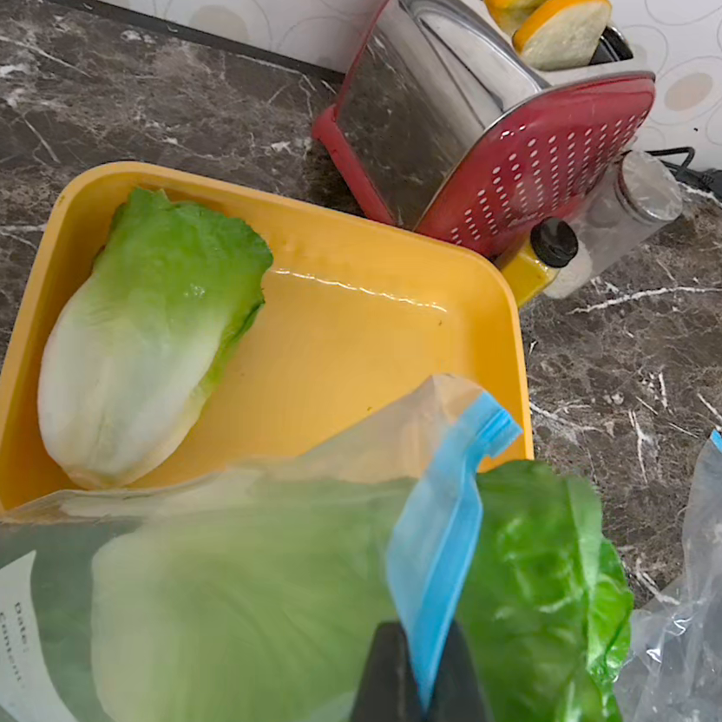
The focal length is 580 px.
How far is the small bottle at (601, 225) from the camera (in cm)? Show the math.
True size ≈ 6.2 cm
Opposite edges: (582, 202), (625, 254)
Size in pixels = √((625 − 582)² + (254 − 202)²) = 67 px
Depth = focal length × true size / size in pixels = 580 × 6.2 / 67 = 53.7 cm
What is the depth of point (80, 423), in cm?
32.5
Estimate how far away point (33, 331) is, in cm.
34.0
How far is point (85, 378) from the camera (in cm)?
33.0
